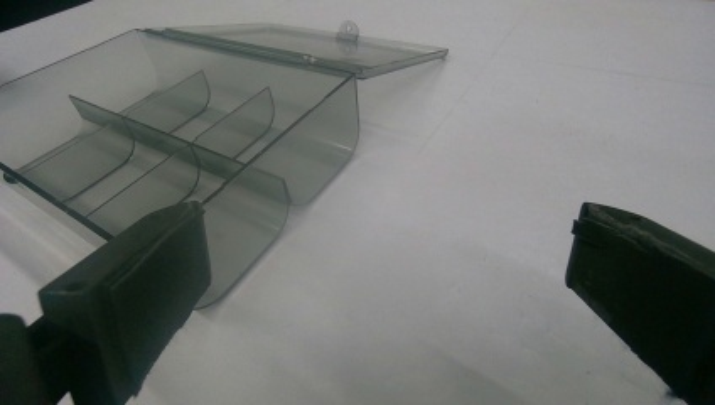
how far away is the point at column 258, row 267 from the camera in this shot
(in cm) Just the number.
15.4
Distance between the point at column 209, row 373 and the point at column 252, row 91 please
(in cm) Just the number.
16.1
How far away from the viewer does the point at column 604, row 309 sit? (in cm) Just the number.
7.7
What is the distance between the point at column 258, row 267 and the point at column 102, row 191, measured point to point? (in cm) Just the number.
11.2
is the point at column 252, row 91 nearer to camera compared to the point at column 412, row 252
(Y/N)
N
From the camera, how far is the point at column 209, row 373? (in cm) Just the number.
12.5
